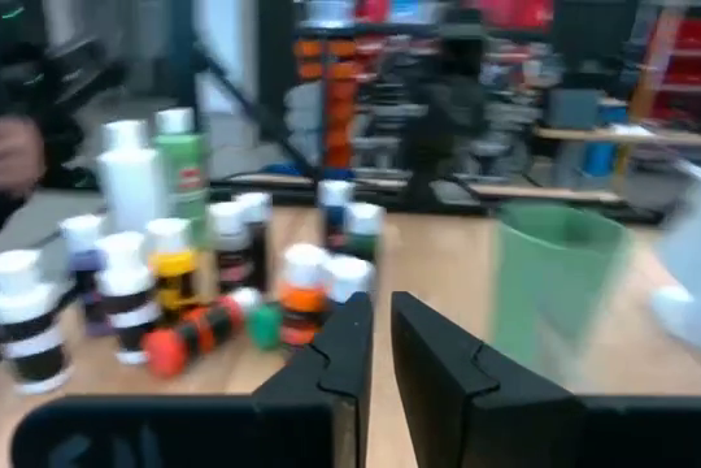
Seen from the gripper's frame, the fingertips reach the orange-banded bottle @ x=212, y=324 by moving 11.0 cm to the left, 12.6 cm down and 19.0 cm forward.
